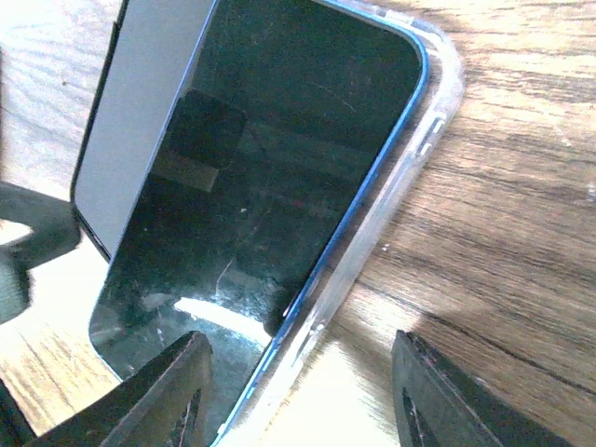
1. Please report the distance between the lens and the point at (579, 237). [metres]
0.077 m
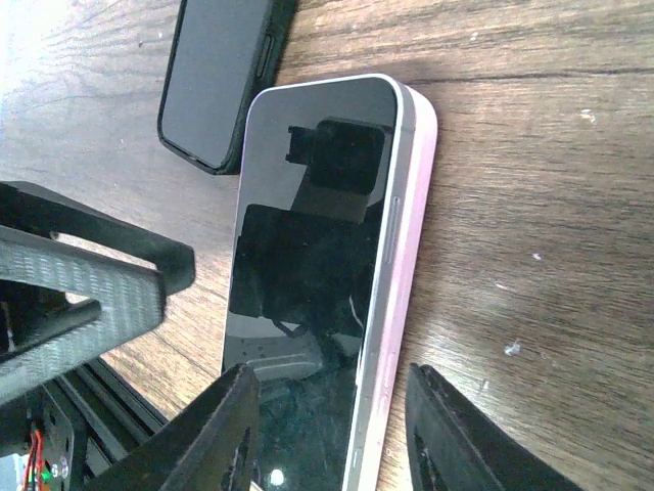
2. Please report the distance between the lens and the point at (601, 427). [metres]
0.095 m
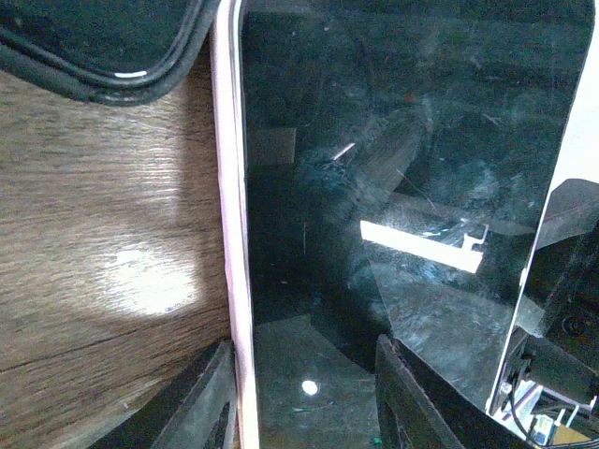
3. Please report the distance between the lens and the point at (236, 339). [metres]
0.088 m
